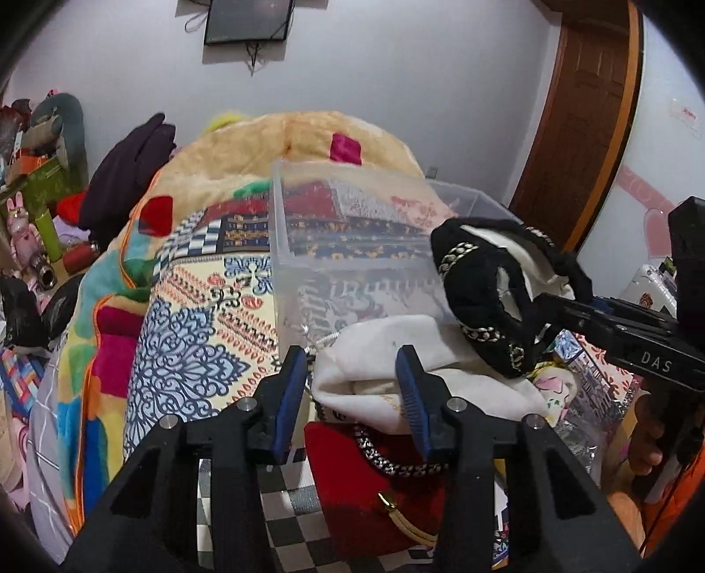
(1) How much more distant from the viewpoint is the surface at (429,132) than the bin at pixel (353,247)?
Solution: ~1.202 m
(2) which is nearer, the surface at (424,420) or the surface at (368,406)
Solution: the surface at (424,420)
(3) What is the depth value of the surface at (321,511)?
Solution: ~0.095 m
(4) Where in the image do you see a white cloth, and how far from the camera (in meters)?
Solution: (373,350), 0.118 m
